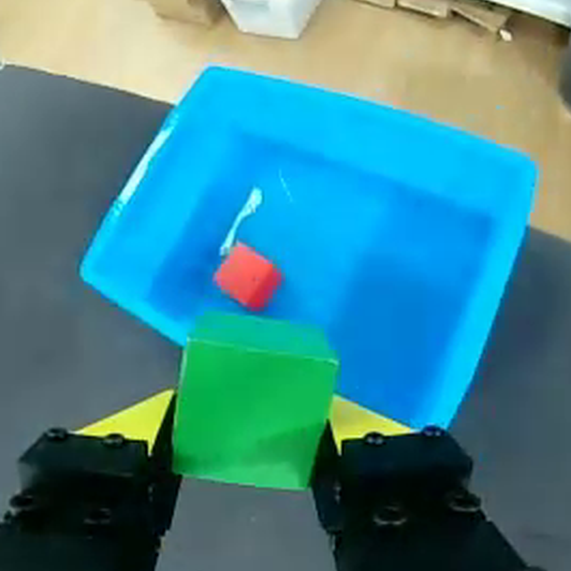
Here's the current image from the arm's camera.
Work out how far the red cube at 243,280 is from the camera's viewpoint. Answer in a sentence.
From the look of it, the red cube at 243,280 is 275mm from the camera.
width check, the red cube at 243,280 vs 90mm: is it wider
(Y/N)
N
Report the depth value at the green cube at 258,372. Answer in a sentence.
The estimated depth of the green cube at 258,372 from the camera is 95mm.
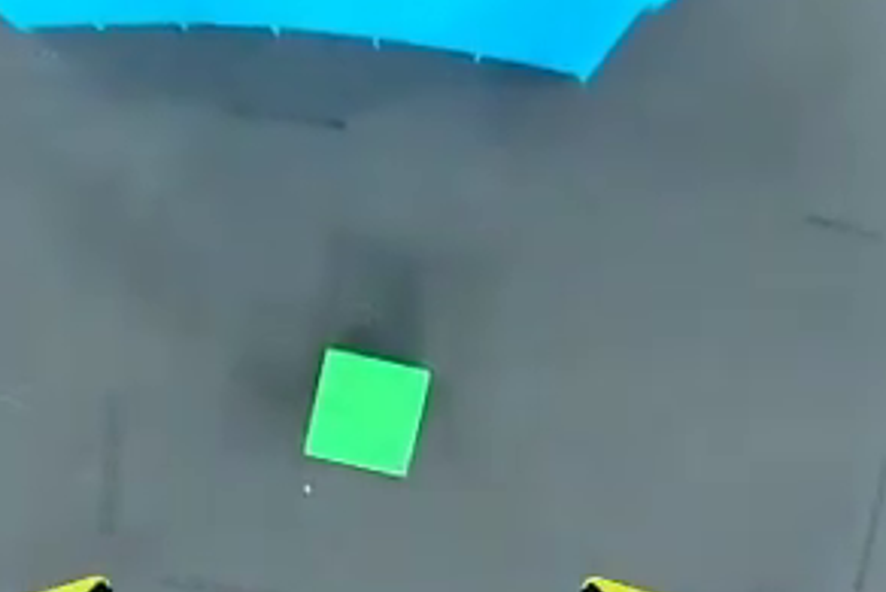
Work out how far the green cube at 368,411 is from the camera's viewpoint. Answer in a sentence.
From the look of it, the green cube at 368,411 is 168mm from the camera.
width check, the green cube at 368,411 vs 13mm: is it wider
(Y/N)
Y
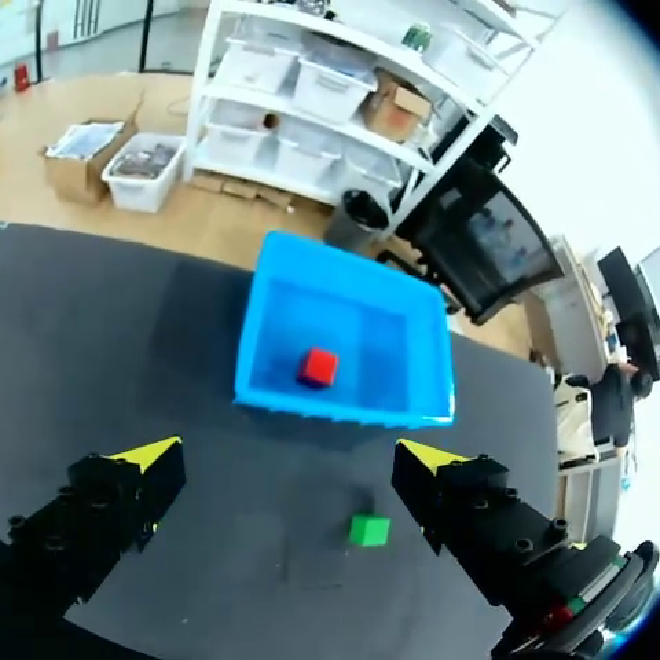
Work out how far the red cube at 316,366 is from the camera's viewpoint. Answer in a sentence.
From the look of it, the red cube at 316,366 is 282mm from the camera.
